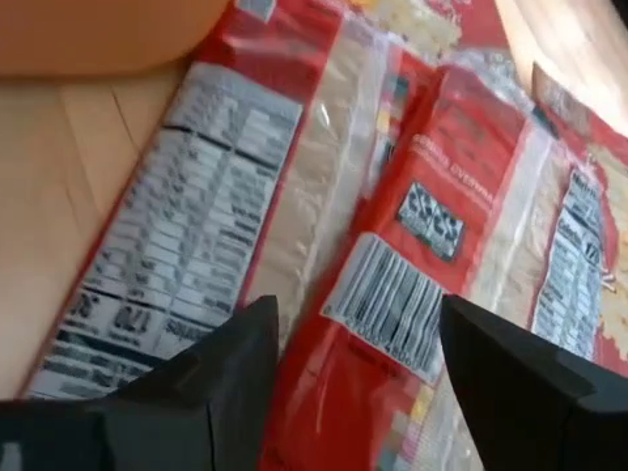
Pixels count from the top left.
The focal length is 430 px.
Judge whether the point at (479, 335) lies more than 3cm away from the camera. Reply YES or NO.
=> YES
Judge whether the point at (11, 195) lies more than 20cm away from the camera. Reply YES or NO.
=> NO
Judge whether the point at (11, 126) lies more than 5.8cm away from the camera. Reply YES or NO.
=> YES
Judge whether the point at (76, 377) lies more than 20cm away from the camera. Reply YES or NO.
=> NO
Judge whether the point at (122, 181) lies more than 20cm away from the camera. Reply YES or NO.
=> NO
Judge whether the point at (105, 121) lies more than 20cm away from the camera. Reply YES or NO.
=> NO
